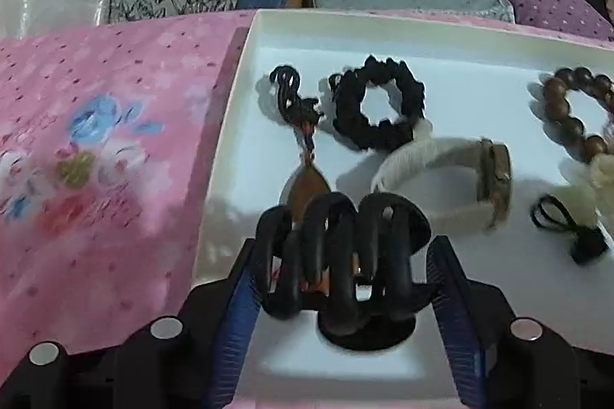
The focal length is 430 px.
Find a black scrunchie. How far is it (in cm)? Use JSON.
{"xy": [388, 135], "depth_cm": 24.5}
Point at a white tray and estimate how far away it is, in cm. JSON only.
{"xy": [480, 76], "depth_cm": 30.2}
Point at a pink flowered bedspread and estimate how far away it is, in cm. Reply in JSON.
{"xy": [32, 200], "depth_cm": 19.5}
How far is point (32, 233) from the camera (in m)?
0.187
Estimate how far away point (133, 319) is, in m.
0.178
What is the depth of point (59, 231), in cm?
19.2
